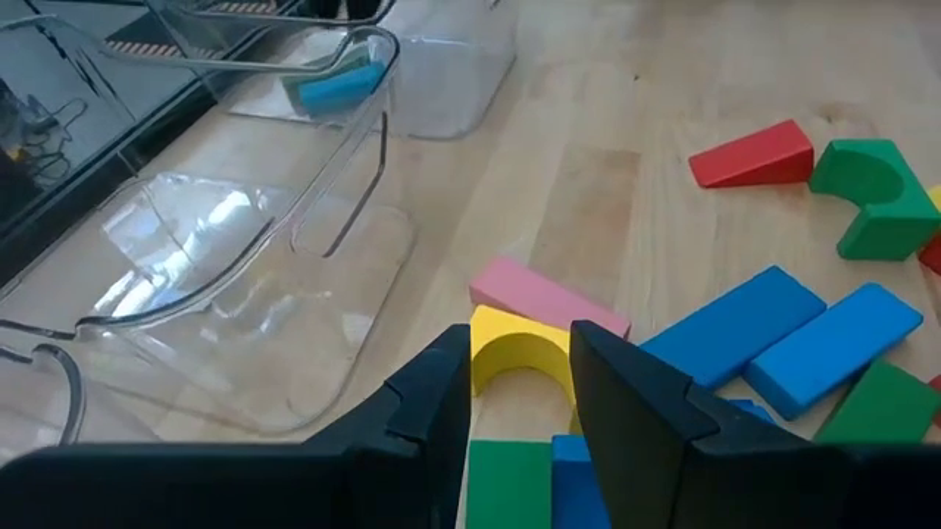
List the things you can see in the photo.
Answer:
Colored blocks, clear bins, wooden tabletop, black gripper fingers
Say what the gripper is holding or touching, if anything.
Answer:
The gripper's fingers are on either side of a yellow arch-shaped block, but it isn't clear whether they are touching it.
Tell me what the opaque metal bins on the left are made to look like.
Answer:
The bins on the left aren't opaque metal; they are clear and look like plastic.
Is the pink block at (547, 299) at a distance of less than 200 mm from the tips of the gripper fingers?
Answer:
Yes.
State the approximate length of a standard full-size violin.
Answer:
About 60 cm (23 to 24 inches)
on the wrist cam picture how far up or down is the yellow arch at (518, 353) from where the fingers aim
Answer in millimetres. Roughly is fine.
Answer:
down by 48
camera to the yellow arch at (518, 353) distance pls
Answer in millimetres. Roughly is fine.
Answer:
204
